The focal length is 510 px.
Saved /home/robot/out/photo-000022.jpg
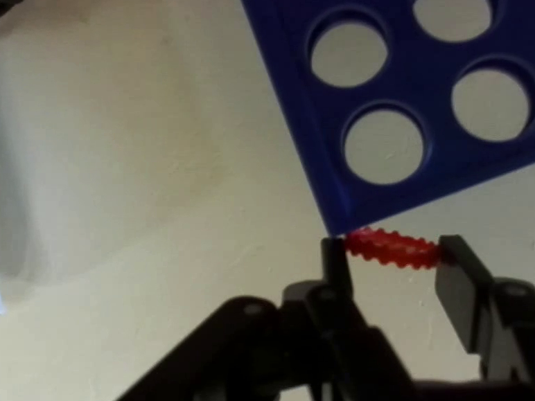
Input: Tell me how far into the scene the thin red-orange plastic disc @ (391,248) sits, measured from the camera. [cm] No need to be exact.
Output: 16cm.
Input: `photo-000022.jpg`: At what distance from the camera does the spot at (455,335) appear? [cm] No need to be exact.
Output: 32cm.
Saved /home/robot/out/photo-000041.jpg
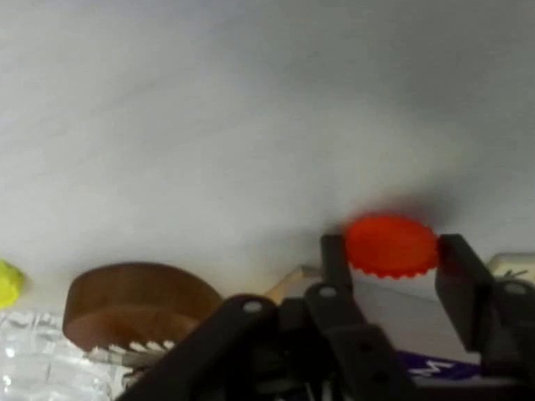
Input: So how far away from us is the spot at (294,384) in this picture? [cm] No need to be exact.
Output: 12cm.
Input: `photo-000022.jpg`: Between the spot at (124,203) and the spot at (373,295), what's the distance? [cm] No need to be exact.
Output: 19cm.
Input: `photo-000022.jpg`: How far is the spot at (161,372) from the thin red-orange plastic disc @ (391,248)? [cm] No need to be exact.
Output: 8cm.
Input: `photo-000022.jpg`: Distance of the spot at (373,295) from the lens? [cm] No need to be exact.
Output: 34cm.
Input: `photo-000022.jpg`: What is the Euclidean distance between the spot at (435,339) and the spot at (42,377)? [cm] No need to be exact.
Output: 28cm.
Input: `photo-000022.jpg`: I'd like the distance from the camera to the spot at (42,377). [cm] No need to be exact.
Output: 37cm.
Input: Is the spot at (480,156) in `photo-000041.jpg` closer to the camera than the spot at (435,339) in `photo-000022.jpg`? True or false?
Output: True.
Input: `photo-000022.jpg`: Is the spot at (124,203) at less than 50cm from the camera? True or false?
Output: True.
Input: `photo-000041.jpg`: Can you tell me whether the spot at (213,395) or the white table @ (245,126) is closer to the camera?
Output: The spot at (213,395).
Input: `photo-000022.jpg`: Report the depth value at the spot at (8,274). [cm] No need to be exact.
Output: 38cm.
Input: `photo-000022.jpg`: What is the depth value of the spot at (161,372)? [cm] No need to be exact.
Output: 10cm.
